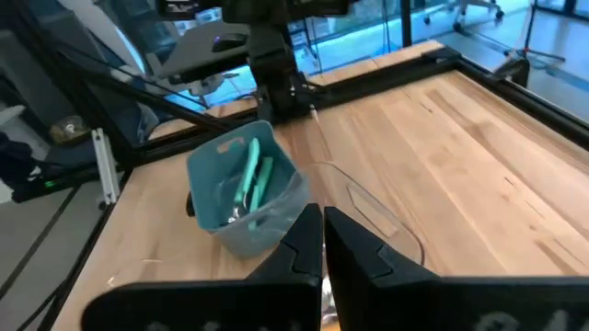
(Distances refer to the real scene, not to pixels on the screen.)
| the point at 525,78 to the point at 80,249 straight line | 818 mm |
| measured distance the point at 8,211 to the point at 453,246 | 3278 mm |
| camera range to the point at 453,246 | 326 mm |
| the point at 8,211 depth beyond the point at 69,16 | 871 mm |
| the point at 80,249 range from camera | 484 mm |
| the point at 117,239 camera range | 485 mm |
| distance from the point at 117,239 to the point at 69,16 | 1627 mm |
| the point at 525,78 camera depth | 524 mm |
